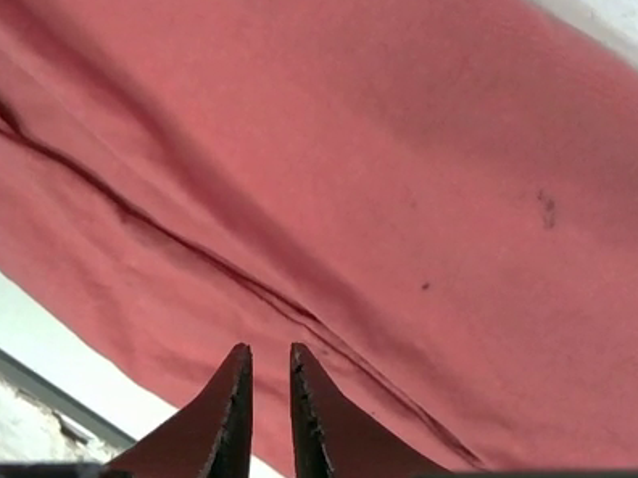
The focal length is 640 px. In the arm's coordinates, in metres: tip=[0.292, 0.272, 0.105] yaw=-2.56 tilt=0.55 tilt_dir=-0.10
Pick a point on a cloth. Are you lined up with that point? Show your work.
Cloth: at (224, 110)
Going straight down, the gripper lands at: (385, 197)
Gap right in the picture ≈ -0.061 m
Gap up in the picture ≈ 0.023 m
Picture right, in the arm's axes = (cos(yaw), sin(yaw)) = (cos(-2.56), sin(-2.56)) = (-0.836, -0.549)
Picture up, in the arm's axes = (-sin(yaw), cos(yaw)) = (0.549, -0.836)
Move = gap right * picture right + gap up * picture up = -0.061 * (-0.836, -0.549) + 0.023 * (0.549, -0.836) = (0.064, 0.014) m
Target = tip + move = (0.292, 0.272) + (0.064, 0.014) = (0.356, 0.286) m
Distance to move = sqrt(0.064^2 + 0.014^2) = 0.066 m
Lined up (within 0.02 m)? 0.066 >= 0.02, so no
